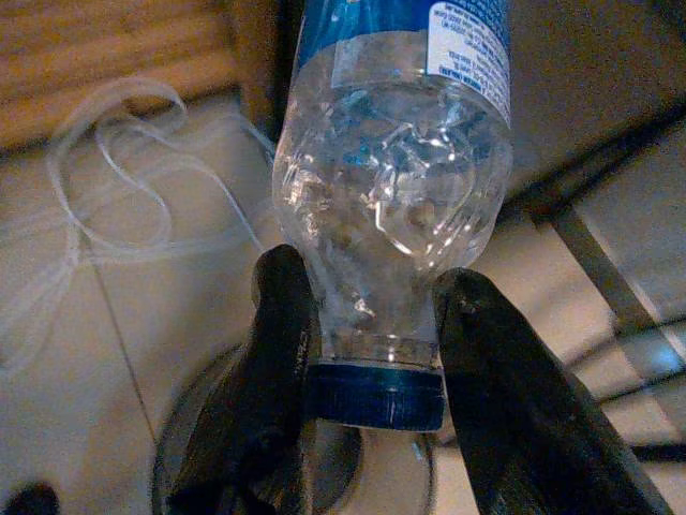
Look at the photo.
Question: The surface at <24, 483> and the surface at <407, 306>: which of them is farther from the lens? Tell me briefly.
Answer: The surface at <24, 483> is more distant.

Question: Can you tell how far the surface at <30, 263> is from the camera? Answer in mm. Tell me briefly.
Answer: 674 millimeters from the camera.

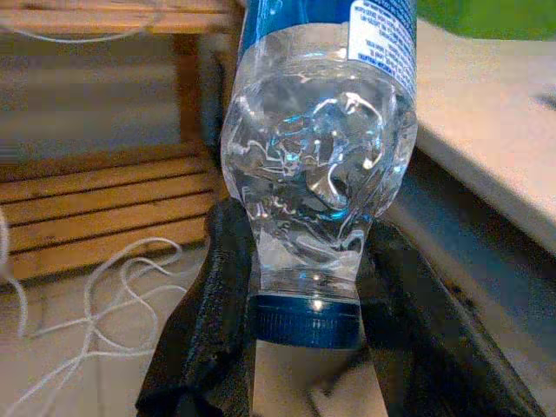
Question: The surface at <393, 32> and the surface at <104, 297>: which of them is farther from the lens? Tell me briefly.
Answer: The surface at <104, 297> is more distant.

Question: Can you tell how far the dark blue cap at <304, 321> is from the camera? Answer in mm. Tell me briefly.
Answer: 83 millimeters from the camera.

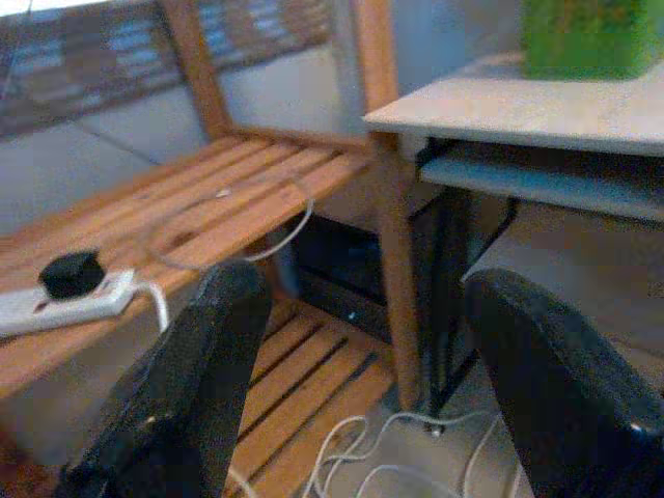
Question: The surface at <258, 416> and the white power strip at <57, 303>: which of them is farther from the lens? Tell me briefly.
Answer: The surface at <258, 416> is more distant.

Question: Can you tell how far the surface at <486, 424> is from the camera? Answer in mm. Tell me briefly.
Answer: 897 millimeters from the camera.

